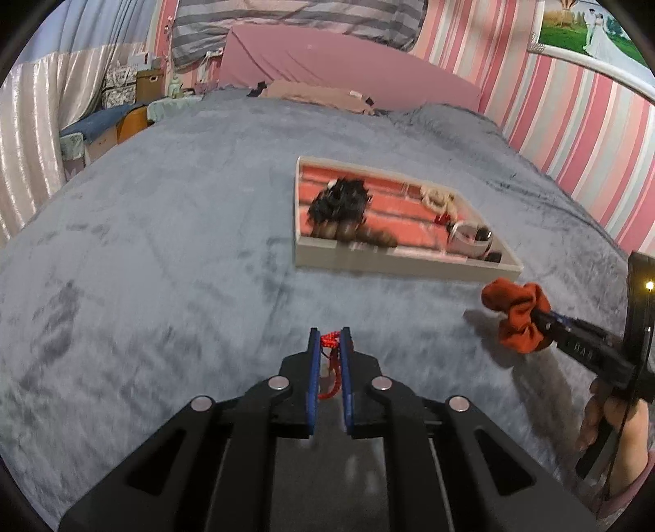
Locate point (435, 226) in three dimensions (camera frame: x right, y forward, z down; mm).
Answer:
(176, 387, -69)

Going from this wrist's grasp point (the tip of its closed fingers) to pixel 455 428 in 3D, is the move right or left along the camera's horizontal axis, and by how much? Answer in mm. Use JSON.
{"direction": "right", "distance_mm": 34}

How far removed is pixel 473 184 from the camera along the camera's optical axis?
2.251 ft

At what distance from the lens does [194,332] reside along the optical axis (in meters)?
0.17

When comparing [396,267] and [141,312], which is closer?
[141,312]

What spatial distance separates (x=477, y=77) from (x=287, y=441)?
8.247 ft

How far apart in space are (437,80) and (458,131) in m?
0.74

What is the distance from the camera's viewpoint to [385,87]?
1.42 metres

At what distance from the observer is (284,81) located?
1318mm

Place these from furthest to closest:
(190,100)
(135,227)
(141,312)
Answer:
(190,100) > (135,227) > (141,312)

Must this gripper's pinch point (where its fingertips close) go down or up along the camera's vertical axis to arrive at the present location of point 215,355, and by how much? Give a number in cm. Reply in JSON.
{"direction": "down", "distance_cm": 2.8}

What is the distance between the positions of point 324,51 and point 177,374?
6.242 feet

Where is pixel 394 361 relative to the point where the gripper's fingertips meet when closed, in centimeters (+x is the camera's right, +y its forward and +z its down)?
(5.4, 6.2, 4.1)

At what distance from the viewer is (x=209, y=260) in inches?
8.97

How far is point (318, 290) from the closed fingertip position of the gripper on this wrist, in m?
0.10

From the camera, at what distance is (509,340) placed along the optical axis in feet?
0.61

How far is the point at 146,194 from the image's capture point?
11.26 inches

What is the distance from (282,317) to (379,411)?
14.6 centimetres

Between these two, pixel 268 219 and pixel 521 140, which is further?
pixel 521 140

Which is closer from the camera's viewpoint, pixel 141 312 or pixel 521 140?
pixel 141 312

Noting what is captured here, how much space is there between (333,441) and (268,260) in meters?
0.18

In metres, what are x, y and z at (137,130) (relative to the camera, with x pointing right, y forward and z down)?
(-1.273, 1.121, -0.916)

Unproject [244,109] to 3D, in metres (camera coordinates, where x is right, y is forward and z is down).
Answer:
(-0.327, 0.797, -0.619)

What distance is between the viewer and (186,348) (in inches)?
6.29

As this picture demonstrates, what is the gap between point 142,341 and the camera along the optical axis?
0.15 metres

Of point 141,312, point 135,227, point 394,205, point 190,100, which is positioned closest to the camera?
point 141,312

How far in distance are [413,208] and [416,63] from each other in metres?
1.75
